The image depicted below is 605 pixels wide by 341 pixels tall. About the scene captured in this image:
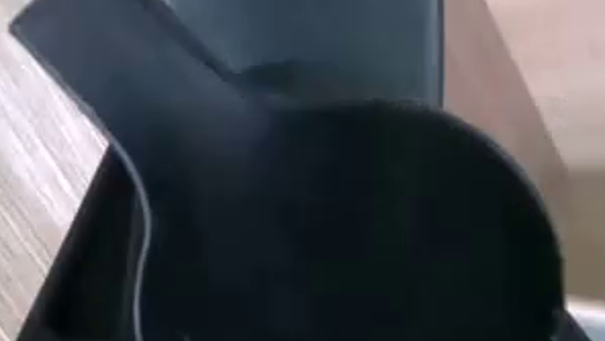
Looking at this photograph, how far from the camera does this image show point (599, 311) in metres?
0.38

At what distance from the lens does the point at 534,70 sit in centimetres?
47.1

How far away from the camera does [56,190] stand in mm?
336

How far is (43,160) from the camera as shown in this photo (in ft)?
1.09

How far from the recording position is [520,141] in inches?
19.79
